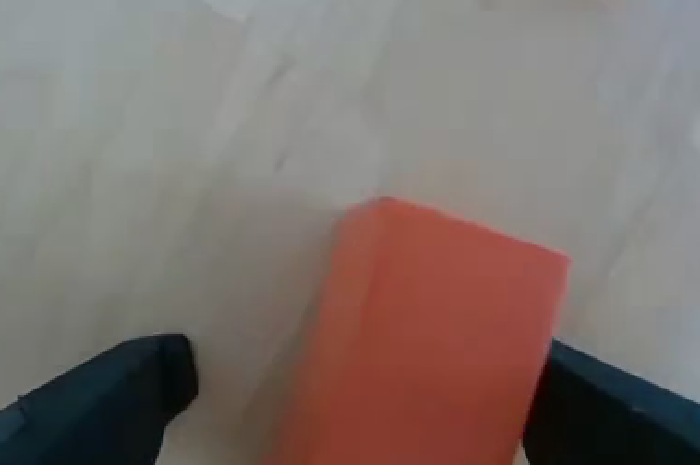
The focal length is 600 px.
Does the end effector have to travel left to line up with the red block located at (x=420, y=386)?
no
